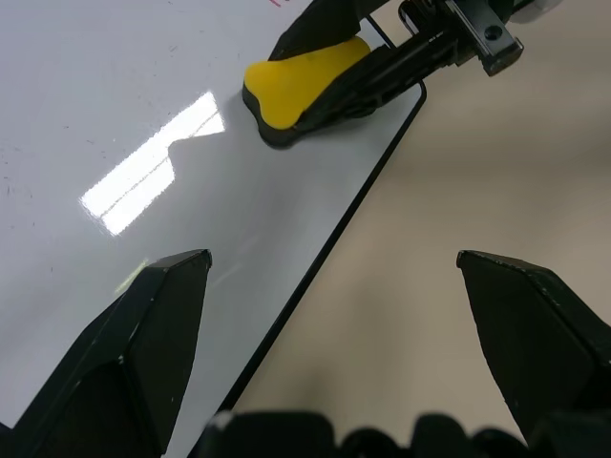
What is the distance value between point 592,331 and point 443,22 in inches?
5.22

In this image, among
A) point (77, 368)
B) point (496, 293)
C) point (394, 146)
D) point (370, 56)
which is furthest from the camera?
point (394, 146)

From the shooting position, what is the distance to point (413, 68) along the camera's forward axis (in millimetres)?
155

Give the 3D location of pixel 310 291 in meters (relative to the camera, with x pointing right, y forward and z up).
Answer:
(0.003, 0.186, -0.030)

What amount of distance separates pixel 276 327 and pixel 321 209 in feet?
0.217

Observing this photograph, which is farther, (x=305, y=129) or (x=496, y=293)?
(x=305, y=129)

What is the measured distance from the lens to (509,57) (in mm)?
146

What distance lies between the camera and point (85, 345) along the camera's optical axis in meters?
0.061

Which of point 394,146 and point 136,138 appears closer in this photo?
point 136,138

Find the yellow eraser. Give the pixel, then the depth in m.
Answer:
[303, 78], 0.178 m

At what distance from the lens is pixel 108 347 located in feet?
0.195

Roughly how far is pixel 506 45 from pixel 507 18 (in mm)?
29

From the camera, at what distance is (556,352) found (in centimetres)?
6.7

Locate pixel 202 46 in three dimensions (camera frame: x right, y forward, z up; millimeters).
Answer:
(-51, 187, 93)

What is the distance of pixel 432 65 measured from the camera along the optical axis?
15.7cm

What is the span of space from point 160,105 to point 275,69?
56 millimetres

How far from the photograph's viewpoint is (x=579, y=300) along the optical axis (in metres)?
0.070

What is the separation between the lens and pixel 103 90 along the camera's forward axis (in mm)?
158
